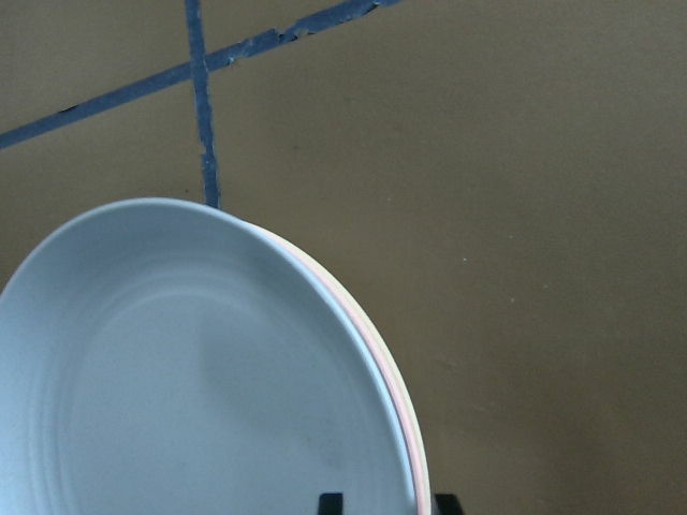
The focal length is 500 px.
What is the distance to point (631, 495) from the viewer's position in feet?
0.595

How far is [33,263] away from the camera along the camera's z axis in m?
0.215

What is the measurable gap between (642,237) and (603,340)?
0.041 meters

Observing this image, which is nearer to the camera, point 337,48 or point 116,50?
point 337,48

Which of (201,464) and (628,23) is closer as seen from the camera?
(628,23)

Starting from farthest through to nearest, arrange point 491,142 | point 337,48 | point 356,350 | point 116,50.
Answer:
point 116,50 → point 337,48 → point 491,142 → point 356,350

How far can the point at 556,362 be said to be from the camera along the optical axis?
194 mm

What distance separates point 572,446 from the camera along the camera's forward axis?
19.0 cm

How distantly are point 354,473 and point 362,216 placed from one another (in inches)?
4.20

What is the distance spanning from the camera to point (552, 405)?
0.634 ft

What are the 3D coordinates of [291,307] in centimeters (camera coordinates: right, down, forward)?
(-2.1, 2.1, 19.7)

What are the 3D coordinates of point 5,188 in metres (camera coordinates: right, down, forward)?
(-0.214, -0.043, 0.313)

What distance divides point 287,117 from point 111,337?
133 mm

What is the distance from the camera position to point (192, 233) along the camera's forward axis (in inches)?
8.06

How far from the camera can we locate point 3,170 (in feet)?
1.032

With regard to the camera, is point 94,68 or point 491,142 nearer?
point 491,142

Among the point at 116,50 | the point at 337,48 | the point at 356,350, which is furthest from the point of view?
the point at 116,50

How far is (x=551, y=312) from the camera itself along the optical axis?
19.5cm

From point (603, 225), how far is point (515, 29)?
8.7cm

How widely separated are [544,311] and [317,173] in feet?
0.382

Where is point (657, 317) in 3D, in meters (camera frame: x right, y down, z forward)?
(0.115, 0.023, 0.182)

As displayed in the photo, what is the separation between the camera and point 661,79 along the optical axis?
18.4cm

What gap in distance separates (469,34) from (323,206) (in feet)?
0.318
